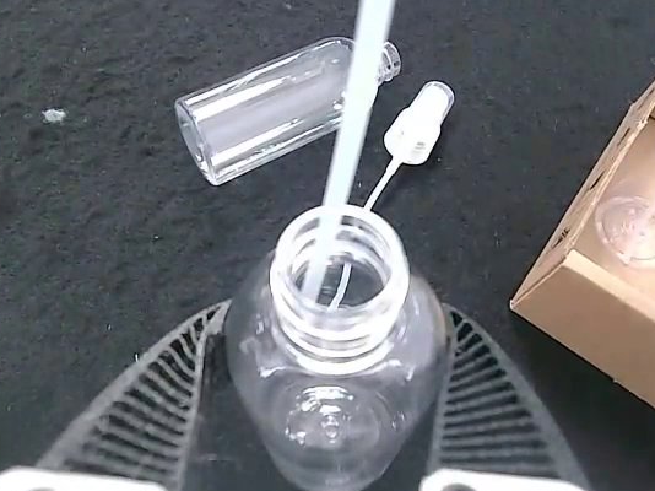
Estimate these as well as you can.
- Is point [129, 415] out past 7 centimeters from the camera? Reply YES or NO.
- YES
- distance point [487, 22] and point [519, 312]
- 16.6 centimeters
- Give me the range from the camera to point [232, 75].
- 28.3 centimeters
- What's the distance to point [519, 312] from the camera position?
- 24.1 centimeters
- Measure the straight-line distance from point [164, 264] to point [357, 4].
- 18.1 centimeters
